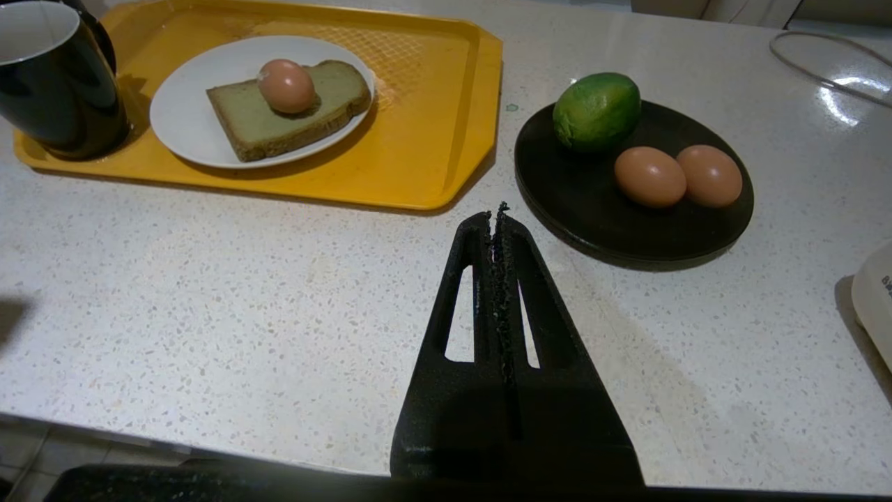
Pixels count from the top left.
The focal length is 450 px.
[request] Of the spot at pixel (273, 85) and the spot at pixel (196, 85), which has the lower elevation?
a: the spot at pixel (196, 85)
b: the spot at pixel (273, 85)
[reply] a
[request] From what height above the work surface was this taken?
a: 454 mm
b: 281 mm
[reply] b
